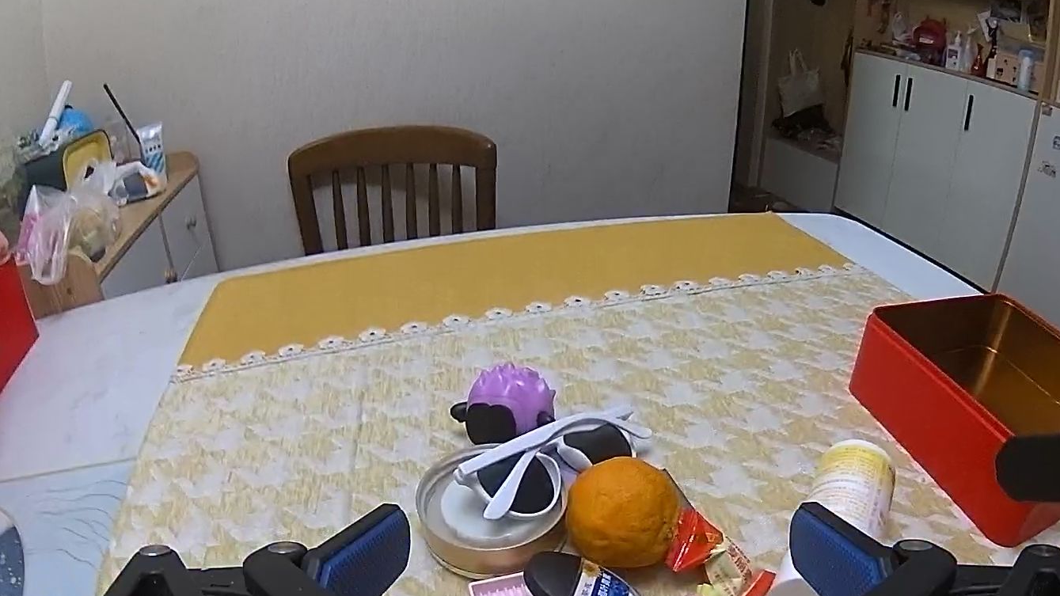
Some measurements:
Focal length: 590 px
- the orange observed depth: 0.254 m
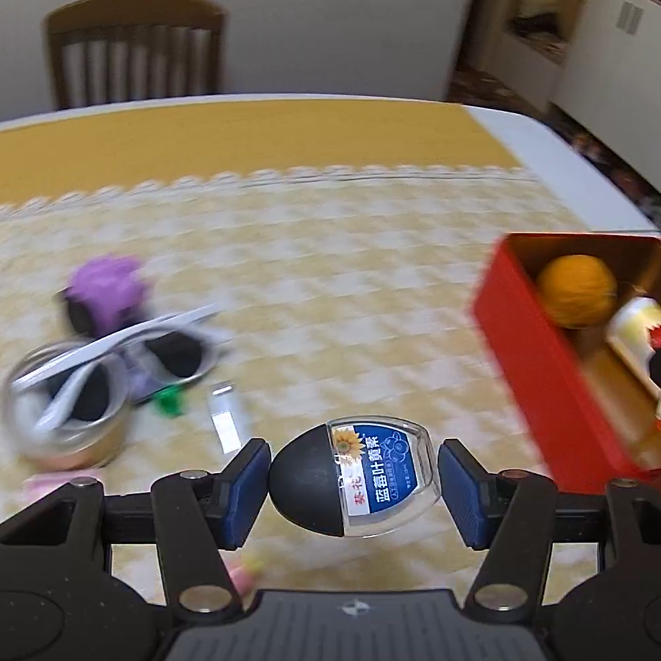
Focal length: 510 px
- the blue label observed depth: 0.138 m
